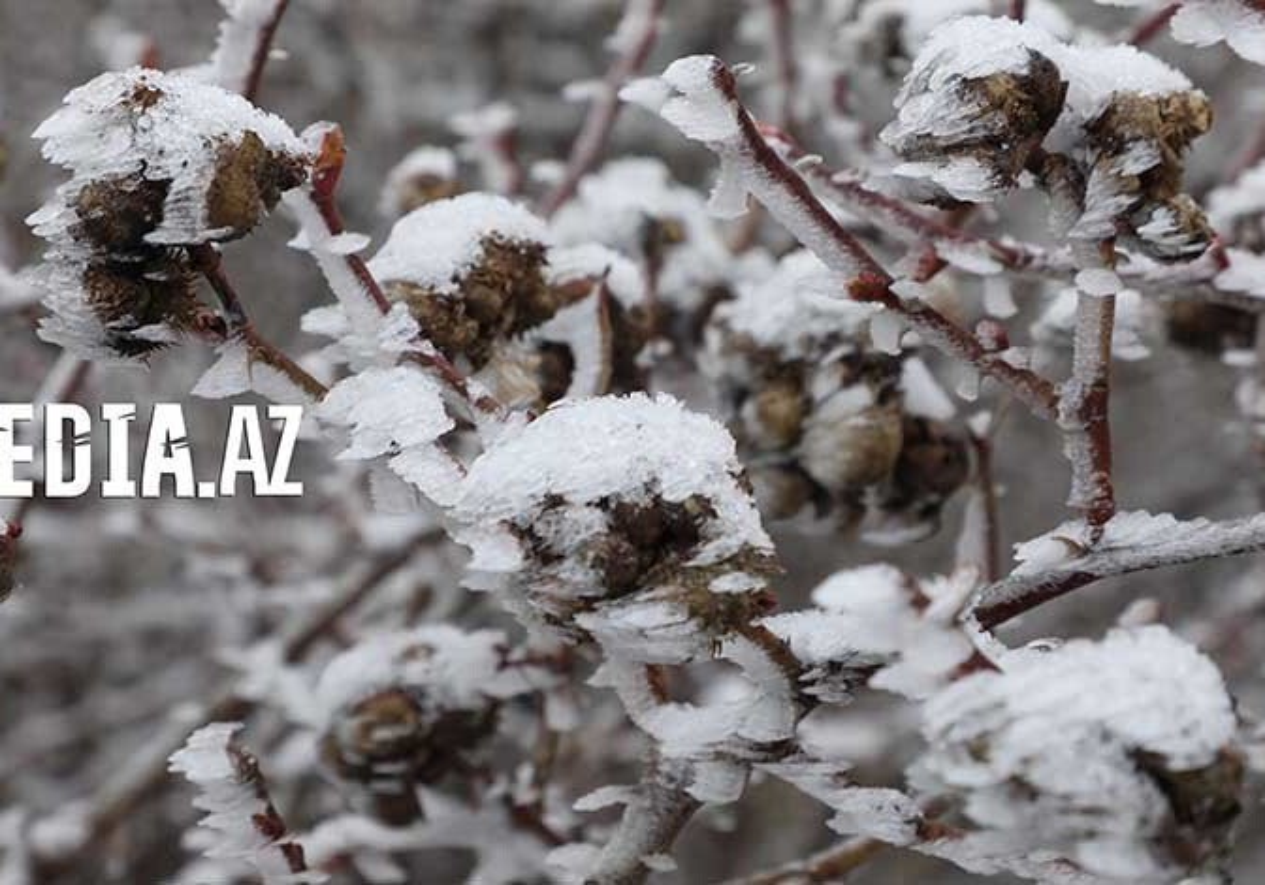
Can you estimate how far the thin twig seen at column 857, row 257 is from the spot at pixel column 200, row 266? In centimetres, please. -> The distance from the spot at pixel column 200, row 266 to the thin twig seen at column 857, row 257 is 6.0 cm.
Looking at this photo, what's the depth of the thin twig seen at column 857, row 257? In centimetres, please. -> The distance from the camera to the thin twig seen at column 857, row 257 is 22.8 cm.
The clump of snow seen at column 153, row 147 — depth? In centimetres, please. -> The estimated depth of the clump of snow seen at column 153, row 147 from the camera is 20.8 cm.
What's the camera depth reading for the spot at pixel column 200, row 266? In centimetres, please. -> The spot at pixel column 200, row 266 sits 21.6 cm from the camera.
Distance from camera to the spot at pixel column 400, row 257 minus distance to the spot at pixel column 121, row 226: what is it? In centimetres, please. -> Along the viewing axis, the spot at pixel column 400, row 257 lies beyond the spot at pixel column 121, row 226 by 3.4 cm.
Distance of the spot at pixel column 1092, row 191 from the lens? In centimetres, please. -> Seen from the camera, the spot at pixel column 1092, row 191 lies at a depth of 21.9 cm.
